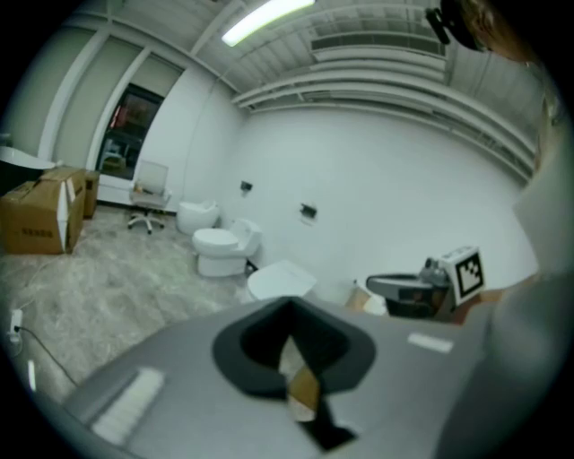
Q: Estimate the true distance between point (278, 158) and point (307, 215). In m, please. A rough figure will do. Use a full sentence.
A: The segment joining point (278, 158) and point (307, 215) has a length of 1.0 meters.
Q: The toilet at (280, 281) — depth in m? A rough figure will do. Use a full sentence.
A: The toilet at (280, 281) lies at roughly 1.0 meters from the camera.
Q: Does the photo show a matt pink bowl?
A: nope
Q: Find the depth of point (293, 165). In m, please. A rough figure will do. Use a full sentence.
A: From the lens, point (293, 165) is about 1.6 meters away.
